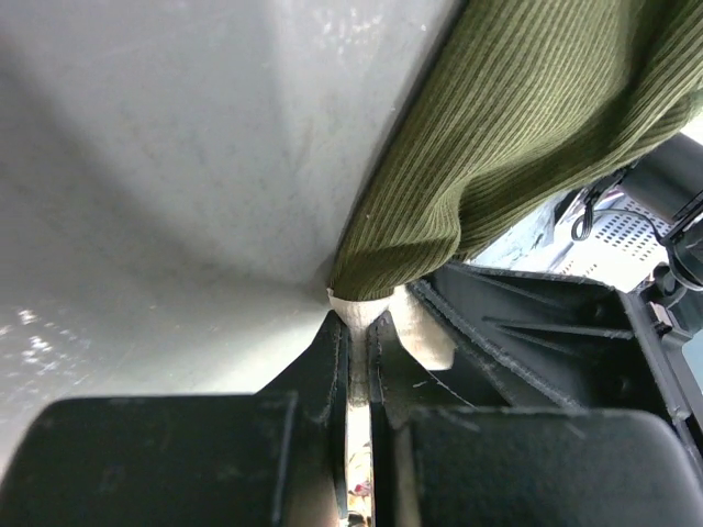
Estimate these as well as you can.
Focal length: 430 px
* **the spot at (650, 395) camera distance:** 0.13 m
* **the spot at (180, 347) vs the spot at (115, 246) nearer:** the spot at (115, 246)
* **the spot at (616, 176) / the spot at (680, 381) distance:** 0.27 m
